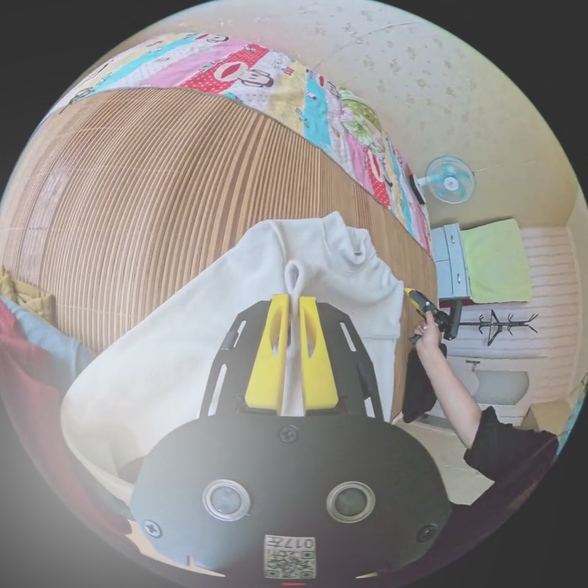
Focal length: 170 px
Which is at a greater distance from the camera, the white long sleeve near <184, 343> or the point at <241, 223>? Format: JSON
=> {"result": "point at <241, 223>"}
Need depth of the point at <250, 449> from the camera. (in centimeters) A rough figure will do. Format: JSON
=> {"result_cm": 4}
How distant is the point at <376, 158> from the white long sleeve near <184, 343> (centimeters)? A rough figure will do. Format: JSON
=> {"result_cm": 96}
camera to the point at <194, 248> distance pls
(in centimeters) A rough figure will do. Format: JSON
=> {"result_cm": 18}
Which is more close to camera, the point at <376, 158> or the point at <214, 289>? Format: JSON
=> {"result": "point at <214, 289>"}
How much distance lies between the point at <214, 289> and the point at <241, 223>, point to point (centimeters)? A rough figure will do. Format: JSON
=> {"result_cm": 10}
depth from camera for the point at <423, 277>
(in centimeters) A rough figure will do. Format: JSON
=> {"result_cm": 78}
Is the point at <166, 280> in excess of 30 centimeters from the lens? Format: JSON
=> {"result": false}
